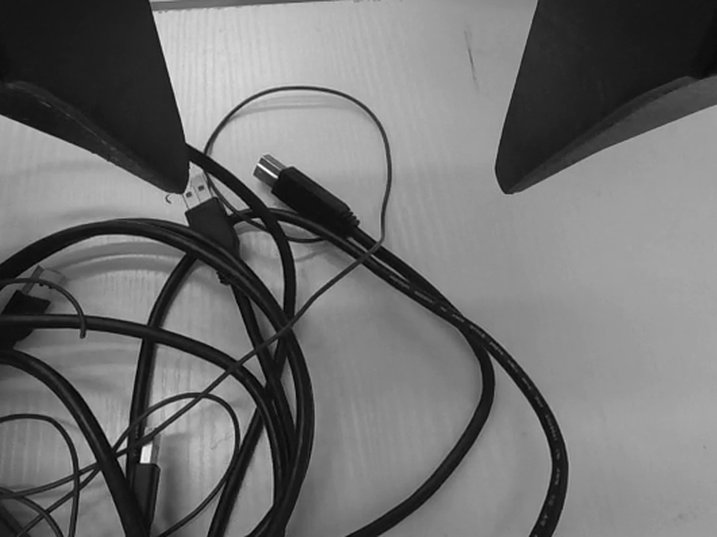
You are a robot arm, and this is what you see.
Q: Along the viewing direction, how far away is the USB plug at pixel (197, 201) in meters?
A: It's 0.237 m away.
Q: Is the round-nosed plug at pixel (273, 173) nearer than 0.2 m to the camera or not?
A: No.
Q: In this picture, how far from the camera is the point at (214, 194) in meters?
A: Its depth is about 0.239 m.
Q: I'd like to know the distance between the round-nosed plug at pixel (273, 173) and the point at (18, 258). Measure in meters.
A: ~0.113 m
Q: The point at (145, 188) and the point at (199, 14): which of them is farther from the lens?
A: the point at (199, 14)
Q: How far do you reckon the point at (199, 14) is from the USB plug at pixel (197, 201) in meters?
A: I'd say 0.115 m.
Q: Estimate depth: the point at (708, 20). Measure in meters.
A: 0.065 m from the camera.
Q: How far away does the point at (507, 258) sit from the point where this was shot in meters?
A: It's 0.240 m away.
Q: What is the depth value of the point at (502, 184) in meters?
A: 0.146 m from the camera.
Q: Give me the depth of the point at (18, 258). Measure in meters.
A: Approximately 0.213 m.
